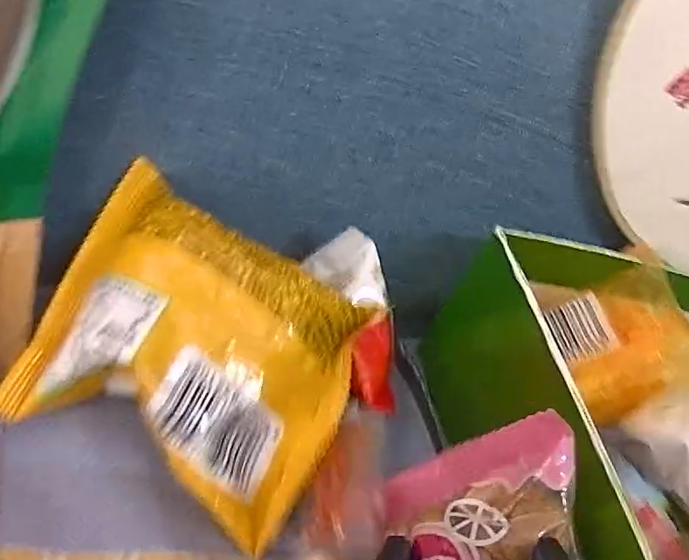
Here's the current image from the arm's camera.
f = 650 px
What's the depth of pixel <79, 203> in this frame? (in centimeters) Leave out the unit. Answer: 21.1
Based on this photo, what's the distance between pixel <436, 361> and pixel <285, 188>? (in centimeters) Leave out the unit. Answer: 9.2
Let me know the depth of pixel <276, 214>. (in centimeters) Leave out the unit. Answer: 23.7
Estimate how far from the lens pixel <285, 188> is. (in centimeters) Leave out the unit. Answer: 23.3
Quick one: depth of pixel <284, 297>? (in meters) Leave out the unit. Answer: 0.191
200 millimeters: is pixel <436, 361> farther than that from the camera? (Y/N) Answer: Y
